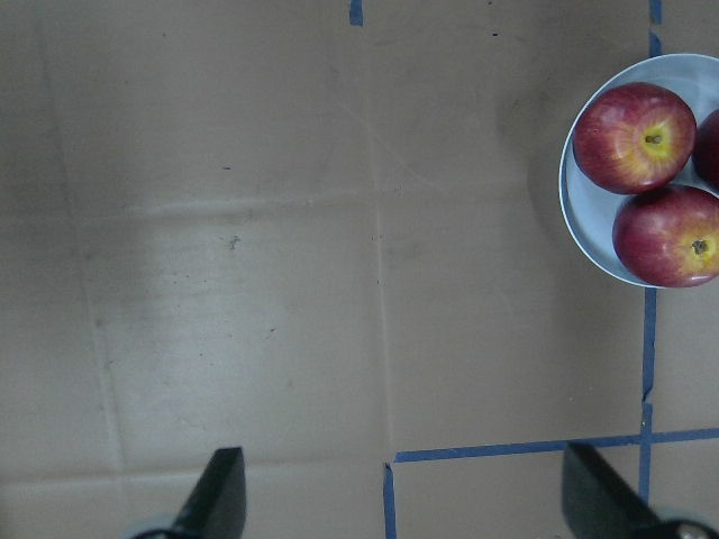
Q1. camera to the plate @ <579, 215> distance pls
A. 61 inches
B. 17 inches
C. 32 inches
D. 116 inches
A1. B

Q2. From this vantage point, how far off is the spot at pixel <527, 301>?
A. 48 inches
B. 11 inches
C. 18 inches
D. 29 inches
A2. C

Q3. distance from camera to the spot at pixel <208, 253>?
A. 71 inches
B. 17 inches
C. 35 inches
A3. B

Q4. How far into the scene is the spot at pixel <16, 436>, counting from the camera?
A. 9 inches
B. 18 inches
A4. B

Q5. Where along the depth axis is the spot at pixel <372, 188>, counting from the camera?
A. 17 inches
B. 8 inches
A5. A

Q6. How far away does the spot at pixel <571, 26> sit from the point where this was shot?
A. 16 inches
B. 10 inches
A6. A

